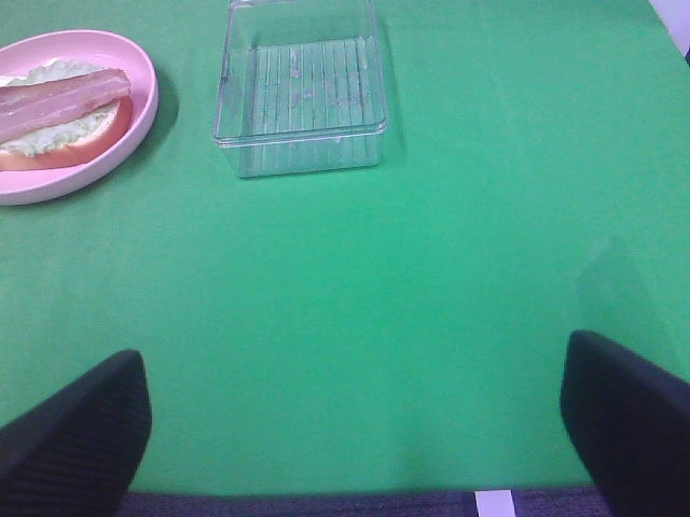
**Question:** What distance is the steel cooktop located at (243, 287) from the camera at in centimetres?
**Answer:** Not in frame.

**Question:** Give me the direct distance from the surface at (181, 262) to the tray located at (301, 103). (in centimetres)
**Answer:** 18.2 centimetres.

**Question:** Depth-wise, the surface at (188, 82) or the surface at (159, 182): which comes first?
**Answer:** The surface at (159, 182).

